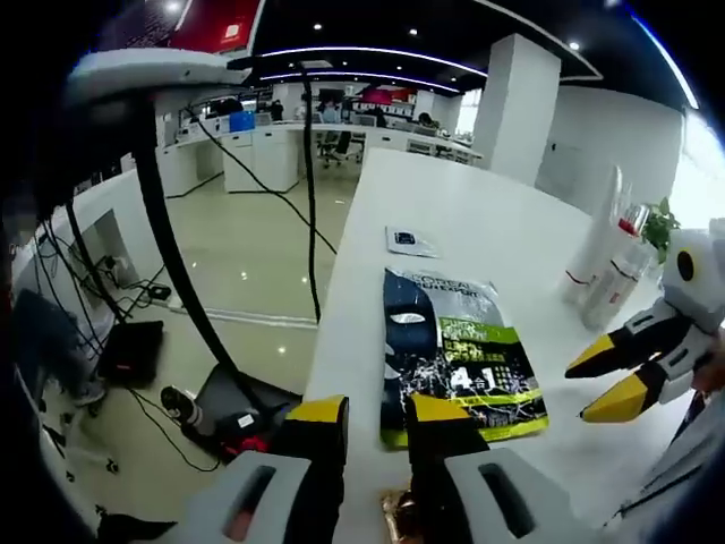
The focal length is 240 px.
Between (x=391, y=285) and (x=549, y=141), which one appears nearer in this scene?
(x=391, y=285)

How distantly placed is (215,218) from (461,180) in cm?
209.7

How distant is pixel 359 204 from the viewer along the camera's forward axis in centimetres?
34.7

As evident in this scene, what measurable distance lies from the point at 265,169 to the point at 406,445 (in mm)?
2614

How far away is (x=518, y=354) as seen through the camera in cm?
16.1

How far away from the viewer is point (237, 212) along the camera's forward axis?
1.894m

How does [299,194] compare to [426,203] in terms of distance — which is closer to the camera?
[426,203]

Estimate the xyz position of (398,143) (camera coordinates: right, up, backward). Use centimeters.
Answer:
(23.0, 133.0, -193.7)

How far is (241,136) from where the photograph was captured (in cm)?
180.7

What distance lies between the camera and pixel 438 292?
0.207 m

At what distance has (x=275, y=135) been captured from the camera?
6.085ft

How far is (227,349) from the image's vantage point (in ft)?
2.884

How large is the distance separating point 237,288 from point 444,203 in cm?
118.5

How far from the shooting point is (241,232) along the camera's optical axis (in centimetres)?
162.1

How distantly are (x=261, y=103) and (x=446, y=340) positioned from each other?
5.711 metres

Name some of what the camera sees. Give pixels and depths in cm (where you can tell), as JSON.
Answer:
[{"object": "long white table", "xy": [476, 215], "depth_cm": 38.9}, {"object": "small crinkled gold foil sachet", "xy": [397, 504]}]

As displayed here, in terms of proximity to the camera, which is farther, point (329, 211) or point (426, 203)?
point (329, 211)

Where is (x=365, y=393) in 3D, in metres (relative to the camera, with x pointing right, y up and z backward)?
(-0.005, -0.063, -0.130)
